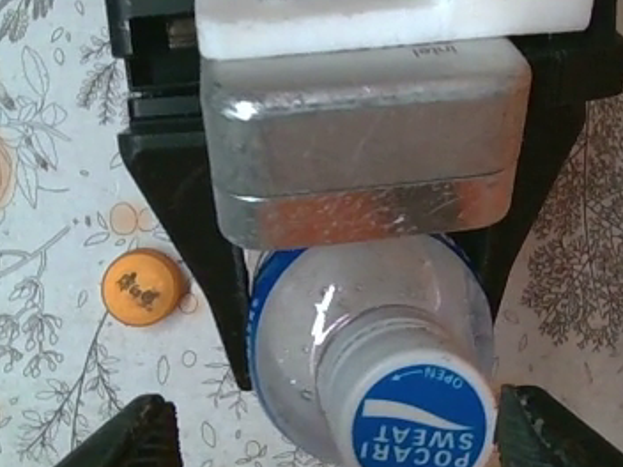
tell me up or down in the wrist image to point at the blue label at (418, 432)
down
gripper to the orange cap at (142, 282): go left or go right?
left
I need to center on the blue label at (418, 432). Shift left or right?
right
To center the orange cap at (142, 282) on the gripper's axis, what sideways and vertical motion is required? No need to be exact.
left 7 cm; down 8 cm
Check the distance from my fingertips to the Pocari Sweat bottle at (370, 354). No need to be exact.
about 3 cm
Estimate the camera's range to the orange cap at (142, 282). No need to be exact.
about 26 cm
